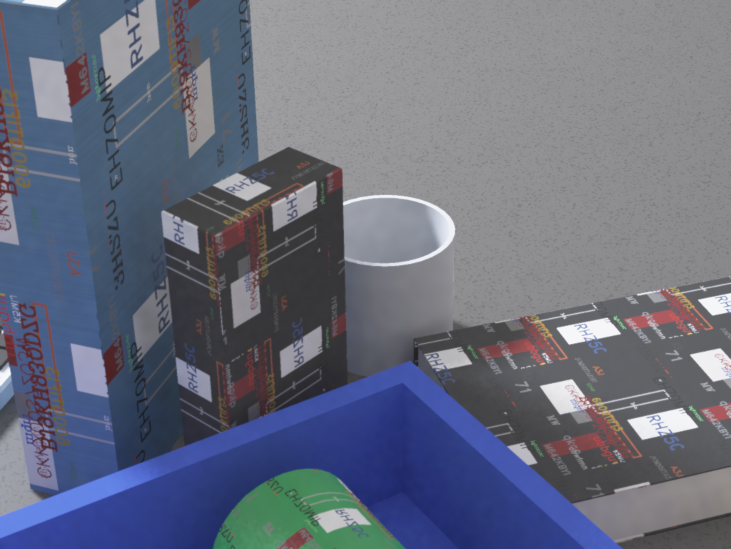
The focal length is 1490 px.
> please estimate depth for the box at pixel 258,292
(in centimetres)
71.7
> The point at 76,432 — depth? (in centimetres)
76.4
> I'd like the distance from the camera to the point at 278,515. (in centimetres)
66.6
